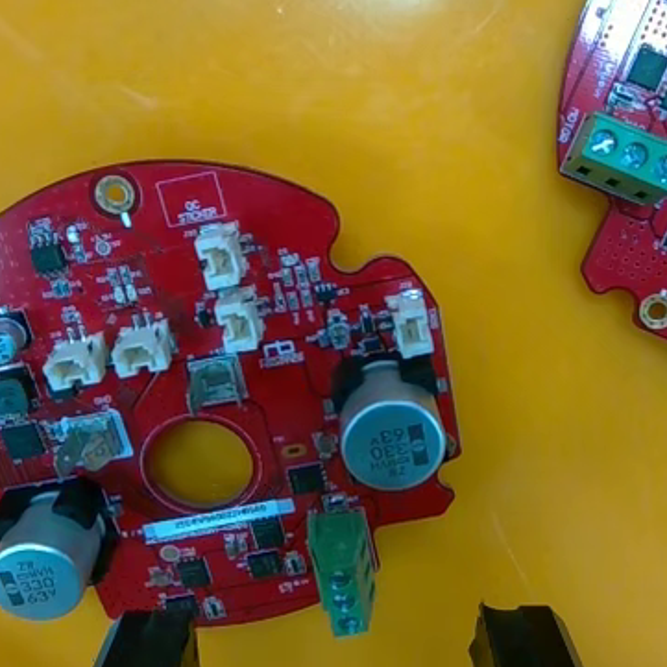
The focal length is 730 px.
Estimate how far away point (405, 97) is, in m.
0.124
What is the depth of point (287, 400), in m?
0.125
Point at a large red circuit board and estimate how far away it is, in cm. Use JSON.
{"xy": [285, 407], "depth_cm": 12.5}
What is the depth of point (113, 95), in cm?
12.3
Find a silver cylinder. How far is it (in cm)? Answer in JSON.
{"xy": [387, 431], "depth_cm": 10.9}
